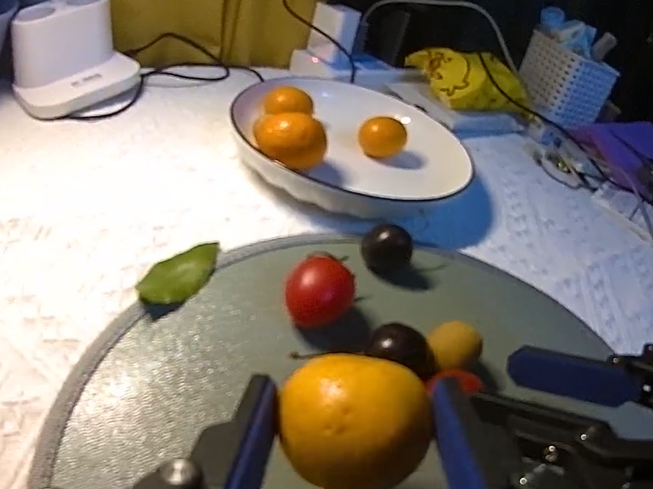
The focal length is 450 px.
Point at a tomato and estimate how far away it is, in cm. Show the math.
Location: (319, 289)
Opposite edges: (291, 318), (344, 265)
Size in pixels = sqrt((344 - 291)**2 + (318 - 265)**2) = 75 px
Actual size ~ 3.3 cm
Depth = focal length * actual size / size in pixels = 450 * 3.3 / 75 = 19.8 cm
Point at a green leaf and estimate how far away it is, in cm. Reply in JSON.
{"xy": [181, 275], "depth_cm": 20.1}
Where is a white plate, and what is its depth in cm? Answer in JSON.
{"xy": [433, 167], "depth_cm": 33.9}
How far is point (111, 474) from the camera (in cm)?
12.8
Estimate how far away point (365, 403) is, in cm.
10.4
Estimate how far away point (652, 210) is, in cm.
38.4
